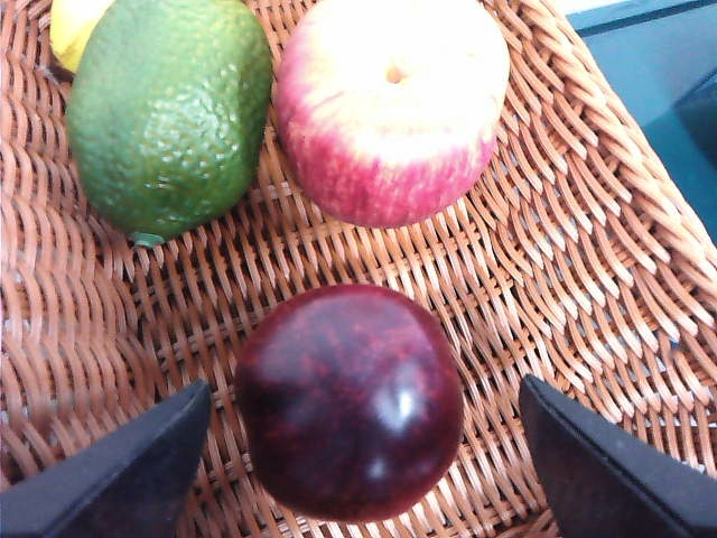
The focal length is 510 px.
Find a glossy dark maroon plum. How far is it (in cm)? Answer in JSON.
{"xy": [350, 402], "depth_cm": 11.0}
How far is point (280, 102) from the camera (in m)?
0.144
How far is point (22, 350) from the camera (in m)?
0.126
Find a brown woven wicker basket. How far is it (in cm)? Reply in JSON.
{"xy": [583, 279], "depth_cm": 16.7}
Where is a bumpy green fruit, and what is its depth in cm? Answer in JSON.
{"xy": [169, 111], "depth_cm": 14.0}
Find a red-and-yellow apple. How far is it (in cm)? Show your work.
Location: (391, 107)
Edge pixels: (276, 114), (500, 114)
Size in the image = 500 − 276 = 224 px
Actual size ≈ 6.3 cm
Distance = focal length × actual size ÷ size in the image = 510 × 6.3 ÷ 224 = 14.3 cm
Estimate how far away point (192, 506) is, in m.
0.155
